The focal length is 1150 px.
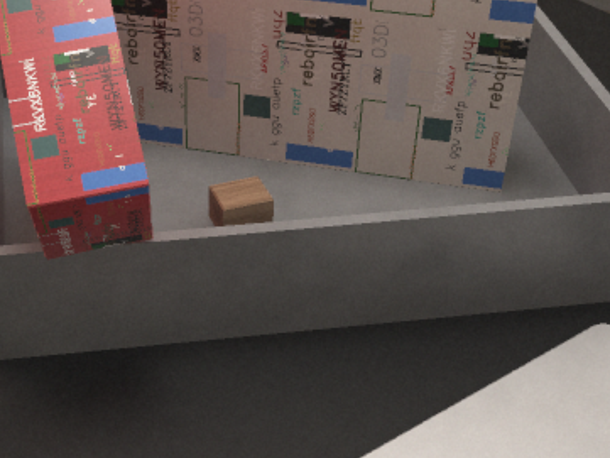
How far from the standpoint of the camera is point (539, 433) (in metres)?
0.60

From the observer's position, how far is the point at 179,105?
798 millimetres

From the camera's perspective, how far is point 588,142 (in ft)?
2.54

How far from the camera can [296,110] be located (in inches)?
30.83

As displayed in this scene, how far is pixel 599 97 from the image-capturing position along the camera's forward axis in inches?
29.73

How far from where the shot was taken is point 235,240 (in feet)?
2.05
